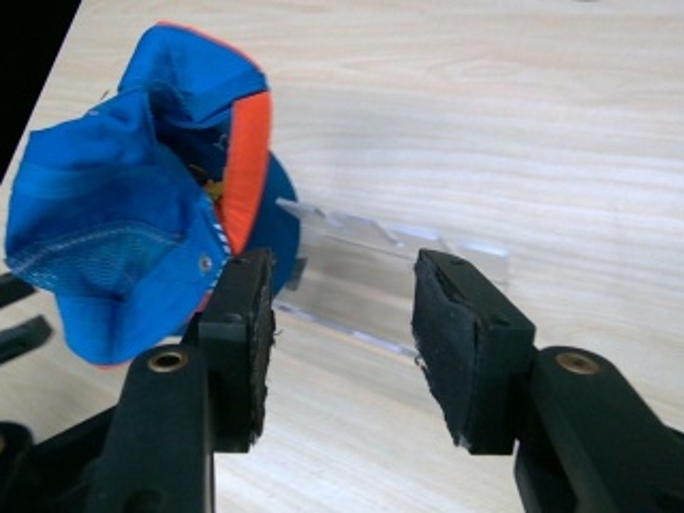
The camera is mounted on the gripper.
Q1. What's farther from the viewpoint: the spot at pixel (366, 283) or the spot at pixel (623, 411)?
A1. spot at pixel (366, 283)

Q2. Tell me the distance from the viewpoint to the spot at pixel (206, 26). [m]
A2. 0.45

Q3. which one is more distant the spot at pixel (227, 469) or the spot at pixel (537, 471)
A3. spot at pixel (227, 469)

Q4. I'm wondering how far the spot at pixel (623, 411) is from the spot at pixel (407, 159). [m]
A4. 0.30

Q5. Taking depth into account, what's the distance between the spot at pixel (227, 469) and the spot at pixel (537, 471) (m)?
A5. 0.31

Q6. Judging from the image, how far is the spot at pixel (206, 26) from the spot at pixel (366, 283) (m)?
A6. 0.32

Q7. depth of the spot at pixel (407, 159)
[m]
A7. 0.35

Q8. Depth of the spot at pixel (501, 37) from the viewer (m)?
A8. 0.35

